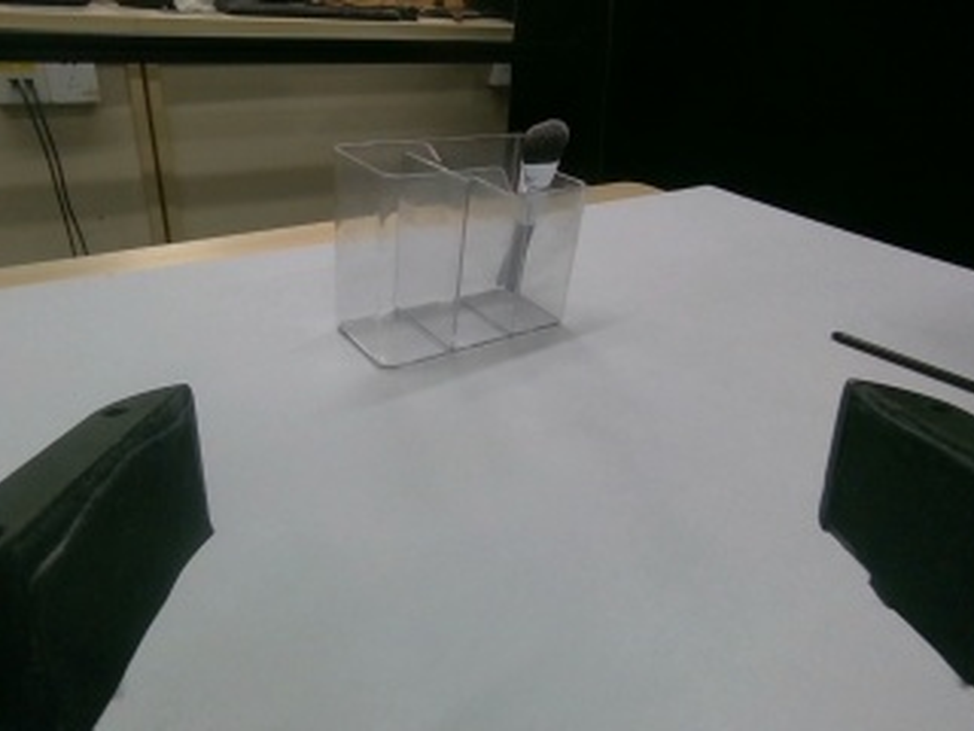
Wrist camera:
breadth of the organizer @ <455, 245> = 13.1cm.
